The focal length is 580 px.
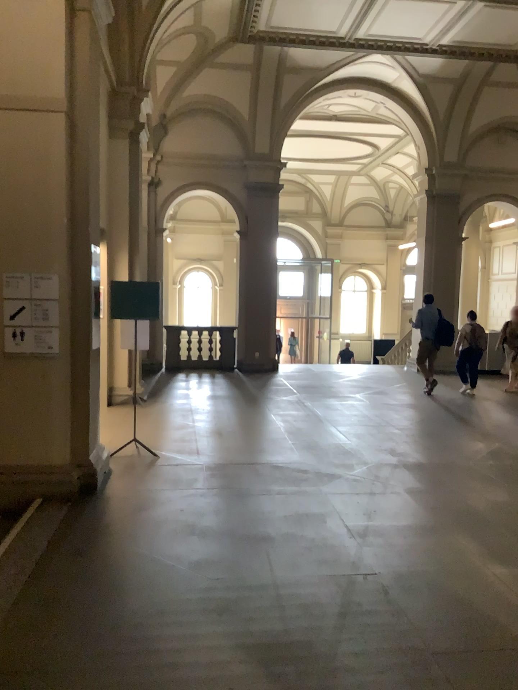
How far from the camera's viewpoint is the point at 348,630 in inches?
114

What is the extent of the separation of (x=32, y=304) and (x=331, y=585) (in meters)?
3.12

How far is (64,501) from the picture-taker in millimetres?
4578

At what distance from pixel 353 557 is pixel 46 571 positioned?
6.20 ft

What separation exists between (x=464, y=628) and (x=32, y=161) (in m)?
4.39

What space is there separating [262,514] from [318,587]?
1123 millimetres

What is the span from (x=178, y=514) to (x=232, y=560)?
33.9 inches

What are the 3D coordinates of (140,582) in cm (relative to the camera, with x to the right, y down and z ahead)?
(-67, 140, 331)

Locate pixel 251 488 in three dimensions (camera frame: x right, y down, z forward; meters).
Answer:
(-0.06, 1.30, 4.99)

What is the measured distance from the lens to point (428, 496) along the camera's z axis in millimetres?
4883

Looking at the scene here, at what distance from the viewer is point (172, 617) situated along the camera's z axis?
2.95 metres

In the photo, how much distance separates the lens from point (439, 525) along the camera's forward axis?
14.0 feet

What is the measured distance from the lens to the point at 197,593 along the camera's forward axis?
3.20 metres

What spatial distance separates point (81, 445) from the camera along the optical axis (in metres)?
4.90

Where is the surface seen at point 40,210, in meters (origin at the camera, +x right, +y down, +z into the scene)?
(-1.74, -1.02, 4.62)

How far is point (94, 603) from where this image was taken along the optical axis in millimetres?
3076

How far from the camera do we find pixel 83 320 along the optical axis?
4.84 meters
